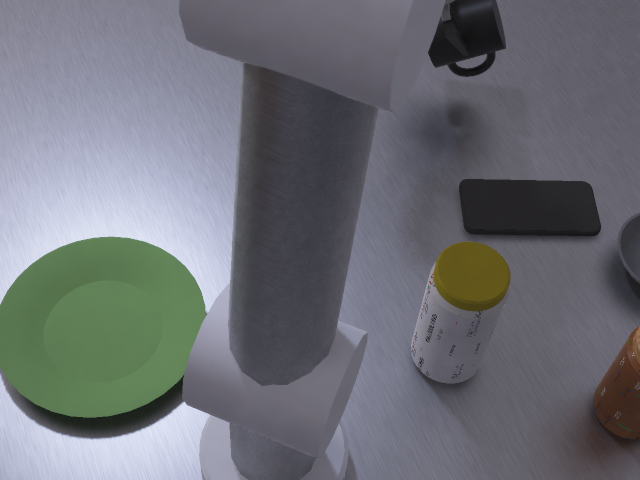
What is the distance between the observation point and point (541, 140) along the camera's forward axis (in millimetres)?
1121

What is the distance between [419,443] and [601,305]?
253 millimetres

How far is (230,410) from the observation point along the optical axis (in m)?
0.698

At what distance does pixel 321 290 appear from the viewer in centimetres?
60.7

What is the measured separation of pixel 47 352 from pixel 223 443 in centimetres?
20.6

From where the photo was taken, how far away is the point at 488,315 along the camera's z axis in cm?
82.7

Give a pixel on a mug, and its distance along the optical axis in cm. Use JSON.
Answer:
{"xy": [474, 33], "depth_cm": 105.1}

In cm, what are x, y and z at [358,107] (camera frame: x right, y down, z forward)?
(2.0, -6.9, 50.0)

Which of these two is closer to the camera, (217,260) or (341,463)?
(341,463)

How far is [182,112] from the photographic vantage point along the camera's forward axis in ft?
3.663

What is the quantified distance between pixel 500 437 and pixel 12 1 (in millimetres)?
801

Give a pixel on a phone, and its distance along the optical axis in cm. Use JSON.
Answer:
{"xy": [529, 207], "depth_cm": 105.2}

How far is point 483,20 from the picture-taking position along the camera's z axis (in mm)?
1044

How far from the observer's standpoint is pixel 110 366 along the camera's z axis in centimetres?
91.8

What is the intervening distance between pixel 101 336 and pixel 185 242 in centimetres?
13.8

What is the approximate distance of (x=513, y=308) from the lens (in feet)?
3.231

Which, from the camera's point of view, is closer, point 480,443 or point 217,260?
point 480,443

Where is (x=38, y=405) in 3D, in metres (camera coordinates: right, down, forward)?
(-0.256, 0.151, 0.874)

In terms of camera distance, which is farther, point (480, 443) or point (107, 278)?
point (107, 278)
